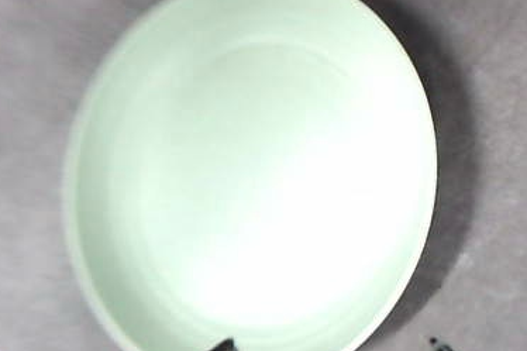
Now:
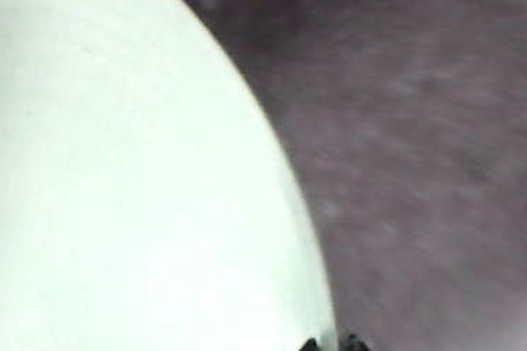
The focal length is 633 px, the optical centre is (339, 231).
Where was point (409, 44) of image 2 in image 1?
out of view
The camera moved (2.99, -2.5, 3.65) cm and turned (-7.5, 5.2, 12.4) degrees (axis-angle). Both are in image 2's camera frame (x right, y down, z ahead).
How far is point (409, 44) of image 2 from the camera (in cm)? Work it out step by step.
Match in image 1: out of view, so can't triangulate
Depth by eye ~ 23.0 cm
